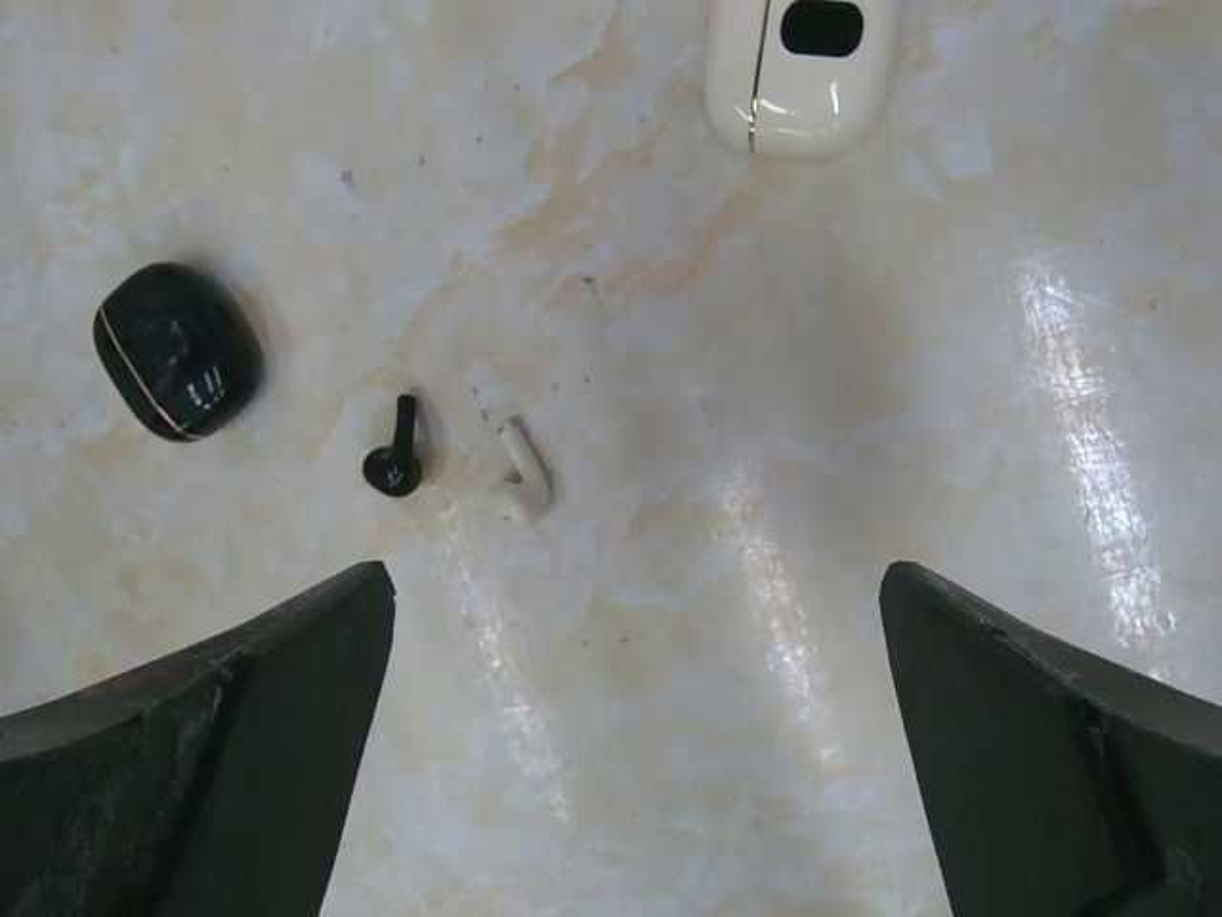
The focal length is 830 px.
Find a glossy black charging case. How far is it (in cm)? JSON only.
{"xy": [176, 342], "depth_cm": 24.9}
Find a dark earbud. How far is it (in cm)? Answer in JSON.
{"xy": [390, 463], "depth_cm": 25.3}
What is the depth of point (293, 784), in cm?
10.6
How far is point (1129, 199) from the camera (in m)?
0.202
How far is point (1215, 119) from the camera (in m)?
0.194
